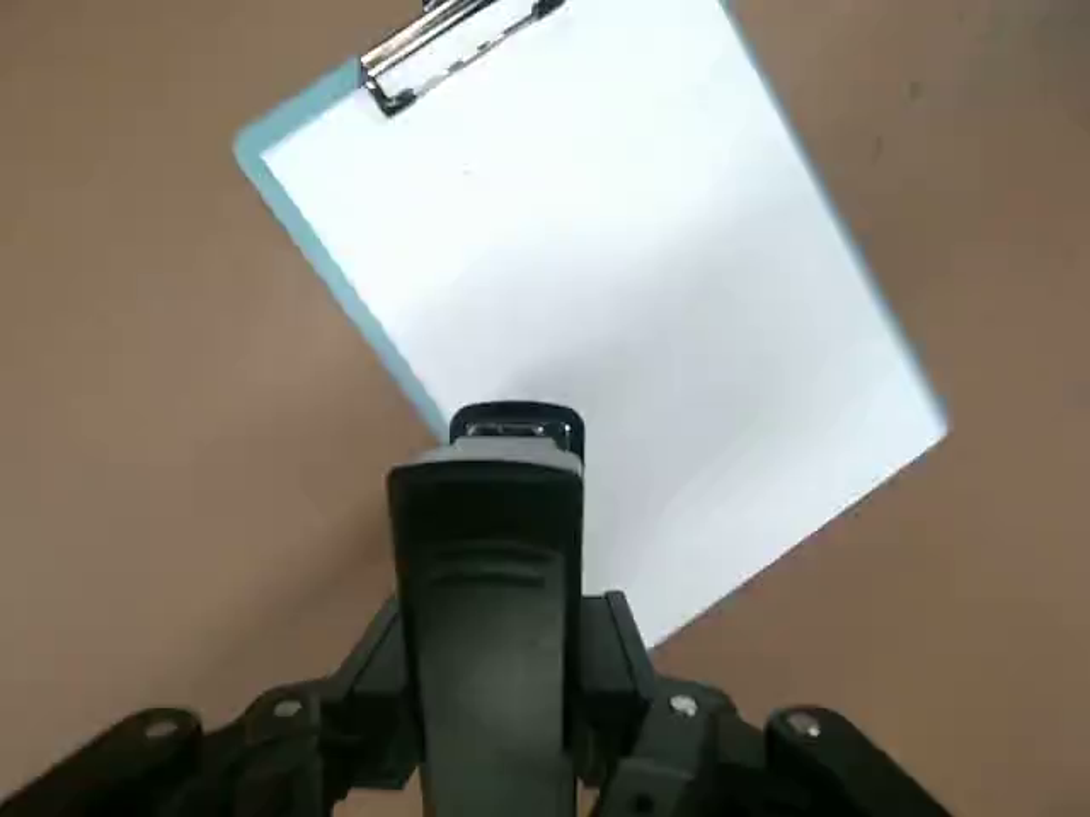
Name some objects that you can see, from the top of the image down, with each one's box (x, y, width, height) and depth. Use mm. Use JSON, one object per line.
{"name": "white paper sheet", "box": [264, 0, 681, 642], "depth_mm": 305}
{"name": "blue clipboard", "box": [233, 58, 215, 381], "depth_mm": 280}

